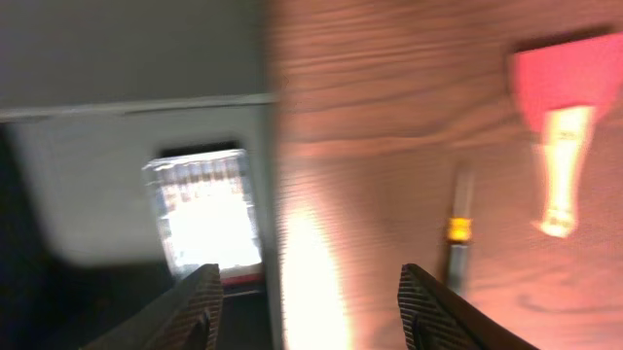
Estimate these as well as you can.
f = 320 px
To point right at the orange scraper, I need to shift 216 millimetres right and 39 millimetres up.
The orange scraper appears at a camera distance of 262 millimetres.
